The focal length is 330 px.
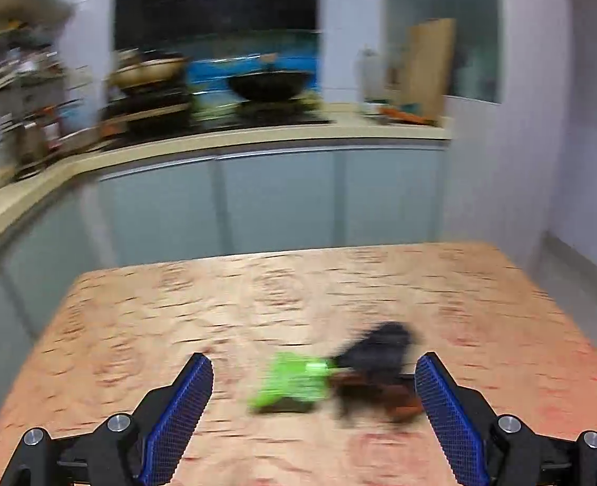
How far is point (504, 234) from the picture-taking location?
34.55 inches

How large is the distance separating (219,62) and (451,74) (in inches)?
36.29

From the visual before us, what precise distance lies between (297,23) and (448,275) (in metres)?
1.23

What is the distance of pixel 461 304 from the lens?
0.33 m

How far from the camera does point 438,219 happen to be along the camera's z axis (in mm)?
1112

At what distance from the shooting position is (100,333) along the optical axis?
30.5cm

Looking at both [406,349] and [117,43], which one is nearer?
[406,349]

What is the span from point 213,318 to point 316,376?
0.468ft

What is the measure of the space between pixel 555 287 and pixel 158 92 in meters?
2.11

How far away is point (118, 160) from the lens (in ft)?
2.63

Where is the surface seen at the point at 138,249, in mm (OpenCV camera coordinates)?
(-502, 10, 933)

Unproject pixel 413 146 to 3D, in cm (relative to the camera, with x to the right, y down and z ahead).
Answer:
(36.9, -32.0, 97.8)

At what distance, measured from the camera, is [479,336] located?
28.4 centimetres

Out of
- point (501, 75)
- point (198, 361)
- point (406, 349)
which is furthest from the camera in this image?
point (501, 75)

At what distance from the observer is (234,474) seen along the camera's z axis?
17.7 centimetres

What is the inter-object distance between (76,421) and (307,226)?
0.88 meters

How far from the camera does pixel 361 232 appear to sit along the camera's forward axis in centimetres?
108.0

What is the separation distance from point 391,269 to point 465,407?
337 mm

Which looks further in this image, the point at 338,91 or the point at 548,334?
the point at 338,91

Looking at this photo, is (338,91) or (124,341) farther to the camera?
(338,91)

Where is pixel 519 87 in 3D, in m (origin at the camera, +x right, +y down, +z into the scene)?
(0.590, -0.445, 0.660)

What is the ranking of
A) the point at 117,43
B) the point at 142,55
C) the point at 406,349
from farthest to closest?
the point at 117,43
the point at 142,55
the point at 406,349

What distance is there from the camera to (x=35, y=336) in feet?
1.64
